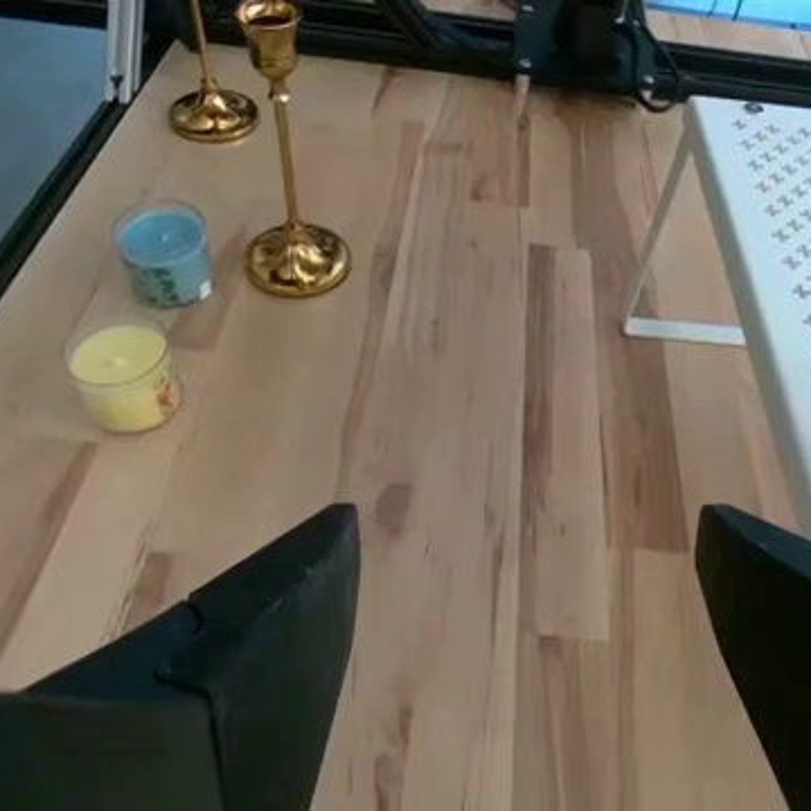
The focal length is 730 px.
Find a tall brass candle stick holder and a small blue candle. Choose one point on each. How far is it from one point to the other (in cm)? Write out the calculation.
Tall brass candle stick holder: at (296, 255), depth ≈ 46.2 cm
Small blue candle: at (161, 228), depth ≈ 43.2 cm
Offset in the image plane ≈ 7.4 cm
Depth offset = 46.2 - 43.2 = 3.0 cm
Distance = sqrt(offset in the image plane^2 + depth offset^2) = sqrt(7.4^2 + 3.0^2) = 8.0 cm
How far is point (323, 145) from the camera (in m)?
0.56
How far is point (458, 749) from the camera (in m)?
0.30
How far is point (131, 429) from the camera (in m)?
0.38
